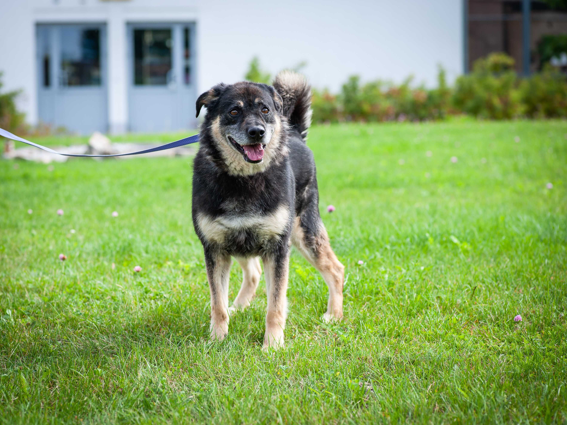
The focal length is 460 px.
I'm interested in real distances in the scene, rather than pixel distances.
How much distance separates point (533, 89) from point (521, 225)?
11925mm

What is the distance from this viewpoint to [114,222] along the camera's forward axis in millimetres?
5536

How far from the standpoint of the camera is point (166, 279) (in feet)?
12.5

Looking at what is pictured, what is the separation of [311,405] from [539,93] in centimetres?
1525

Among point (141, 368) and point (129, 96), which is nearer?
point (141, 368)

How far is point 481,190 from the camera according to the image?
661 centimetres

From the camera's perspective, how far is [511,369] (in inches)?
95.7

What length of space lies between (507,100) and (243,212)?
46.1 ft

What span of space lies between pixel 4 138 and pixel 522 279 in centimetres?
1517

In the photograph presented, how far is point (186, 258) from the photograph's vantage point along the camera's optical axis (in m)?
4.34

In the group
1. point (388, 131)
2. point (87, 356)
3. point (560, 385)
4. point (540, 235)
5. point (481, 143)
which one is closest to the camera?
point (560, 385)

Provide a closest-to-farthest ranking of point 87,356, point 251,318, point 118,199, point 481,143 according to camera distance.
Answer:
point 87,356 < point 251,318 < point 118,199 < point 481,143

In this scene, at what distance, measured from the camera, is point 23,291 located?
3623mm

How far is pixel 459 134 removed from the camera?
10655 mm

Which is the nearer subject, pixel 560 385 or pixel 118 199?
pixel 560 385

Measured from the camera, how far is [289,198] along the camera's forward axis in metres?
2.98

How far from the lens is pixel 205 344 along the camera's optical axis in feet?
9.10

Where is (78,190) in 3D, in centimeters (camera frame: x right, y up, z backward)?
(-317, 34, -715)

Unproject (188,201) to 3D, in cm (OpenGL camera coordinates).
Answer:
(-133, 15, -647)

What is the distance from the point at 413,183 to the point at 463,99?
897 centimetres

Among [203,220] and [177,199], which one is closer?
[203,220]

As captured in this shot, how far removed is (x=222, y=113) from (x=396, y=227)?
8.29 feet

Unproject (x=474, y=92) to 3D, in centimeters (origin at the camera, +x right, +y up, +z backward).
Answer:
(596, 374, -1439)
